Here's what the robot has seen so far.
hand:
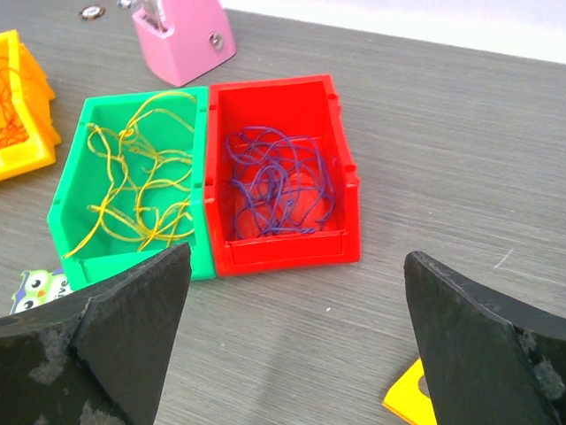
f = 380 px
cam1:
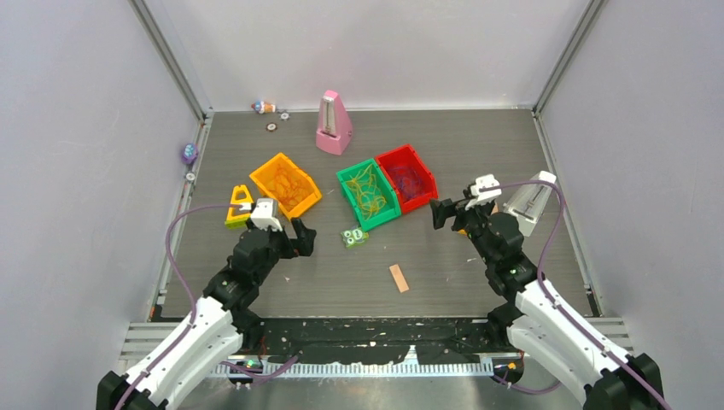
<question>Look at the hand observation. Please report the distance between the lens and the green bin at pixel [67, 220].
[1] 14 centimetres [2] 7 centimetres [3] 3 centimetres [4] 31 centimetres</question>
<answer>[4] 31 centimetres</answer>
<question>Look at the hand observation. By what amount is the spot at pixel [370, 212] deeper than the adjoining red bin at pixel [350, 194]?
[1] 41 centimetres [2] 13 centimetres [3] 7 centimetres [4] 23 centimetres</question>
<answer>[3] 7 centimetres</answer>
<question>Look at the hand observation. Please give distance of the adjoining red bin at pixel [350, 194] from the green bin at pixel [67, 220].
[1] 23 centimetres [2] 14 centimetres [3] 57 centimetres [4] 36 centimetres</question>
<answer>[1] 23 centimetres</answer>
